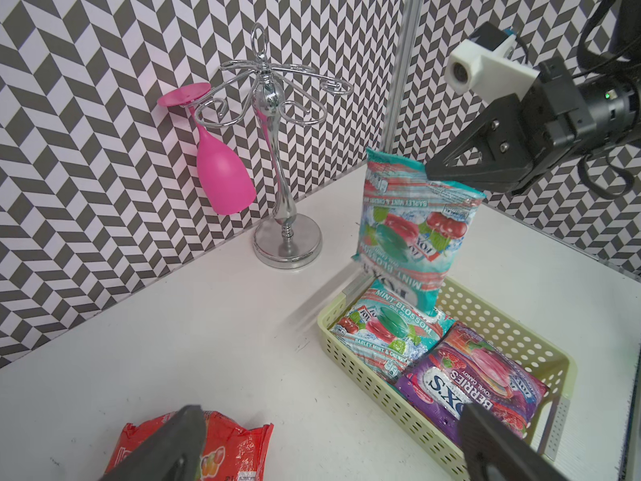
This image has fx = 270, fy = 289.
A string stretched from the surface at column 38, row 445 to the surface at column 111, row 33 would measure 0.50 meters.
A string stretched from the surface at column 132, row 278 to the surface at column 251, row 358 would measure 0.27 meters.
A string stretched from the surface at column 459, row 377 to the surface at column 38, row 340 would measure 0.63 meters.
The z-distance from the camera to the surface at column 132, row 278 is 0.49 meters.
